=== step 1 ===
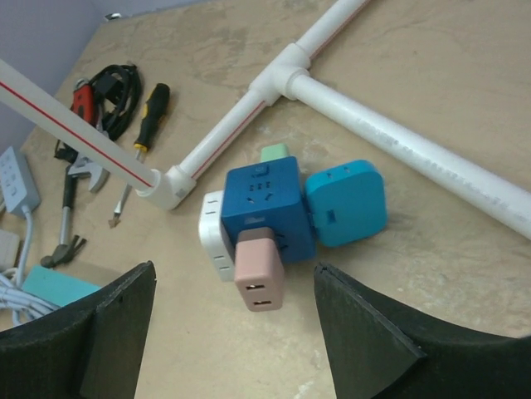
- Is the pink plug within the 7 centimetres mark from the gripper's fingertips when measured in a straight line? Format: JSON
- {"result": false}
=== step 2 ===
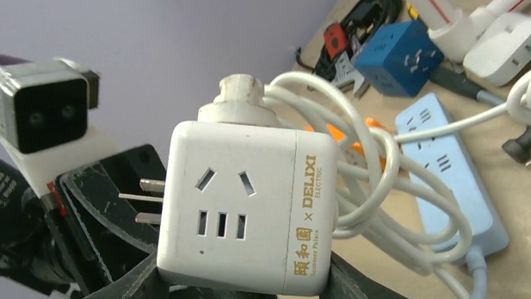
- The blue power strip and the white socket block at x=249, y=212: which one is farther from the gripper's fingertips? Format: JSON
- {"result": "blue power strip"}
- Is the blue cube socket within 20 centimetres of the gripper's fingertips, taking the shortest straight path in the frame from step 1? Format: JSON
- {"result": true}
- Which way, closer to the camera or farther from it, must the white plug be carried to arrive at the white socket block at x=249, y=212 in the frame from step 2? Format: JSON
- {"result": "closer"}
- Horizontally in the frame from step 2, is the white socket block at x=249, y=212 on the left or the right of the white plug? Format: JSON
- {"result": "left"}
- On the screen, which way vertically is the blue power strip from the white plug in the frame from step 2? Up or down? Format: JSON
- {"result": "down"}
